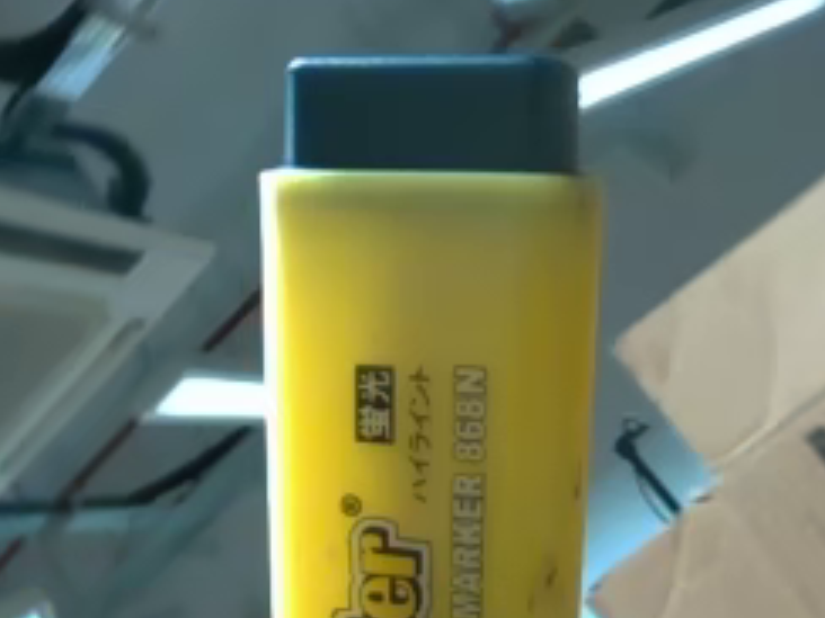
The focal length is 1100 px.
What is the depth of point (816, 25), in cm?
360.9
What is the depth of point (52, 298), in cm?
327.3
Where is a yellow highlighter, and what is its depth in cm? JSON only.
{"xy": [434, 217], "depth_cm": 7.7}
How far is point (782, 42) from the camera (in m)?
3.641
